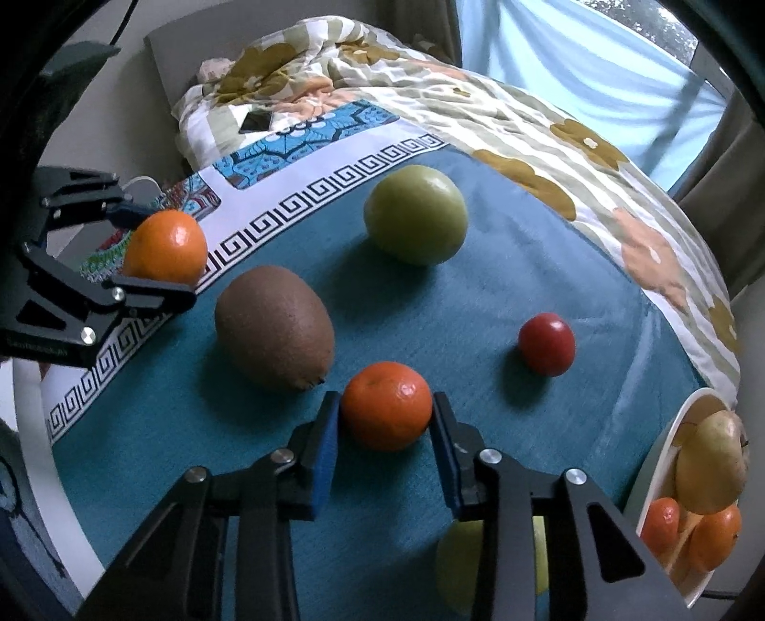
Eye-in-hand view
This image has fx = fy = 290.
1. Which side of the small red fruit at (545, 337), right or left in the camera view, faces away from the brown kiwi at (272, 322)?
Right
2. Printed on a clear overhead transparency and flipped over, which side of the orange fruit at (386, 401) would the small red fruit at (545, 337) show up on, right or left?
Left
